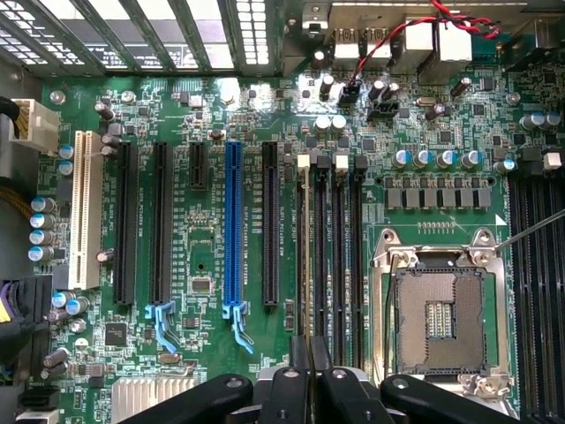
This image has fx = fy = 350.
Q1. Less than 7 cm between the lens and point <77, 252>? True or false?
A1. false

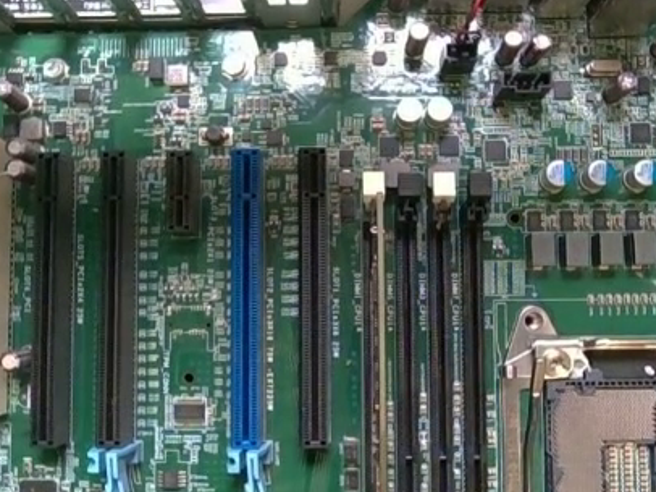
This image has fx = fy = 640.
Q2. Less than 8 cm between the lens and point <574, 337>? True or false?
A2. false

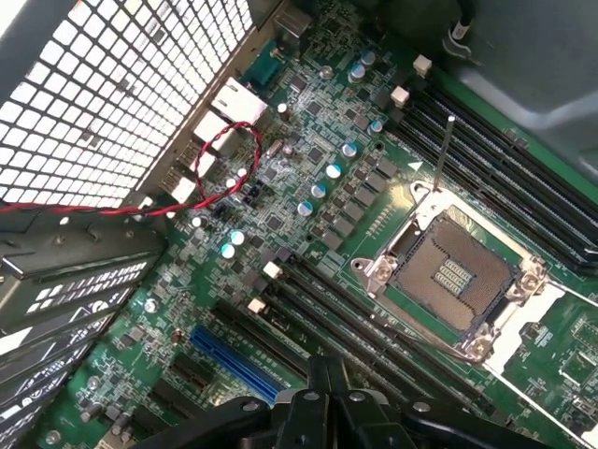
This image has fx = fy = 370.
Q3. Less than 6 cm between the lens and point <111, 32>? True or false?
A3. false

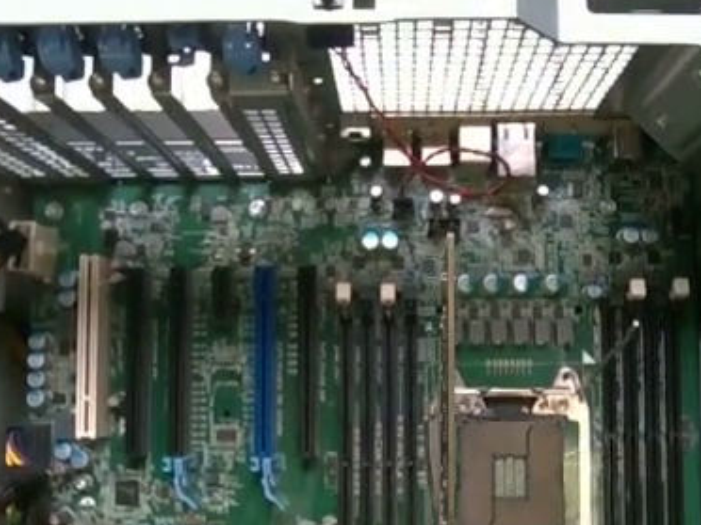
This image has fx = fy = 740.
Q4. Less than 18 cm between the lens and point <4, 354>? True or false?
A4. false

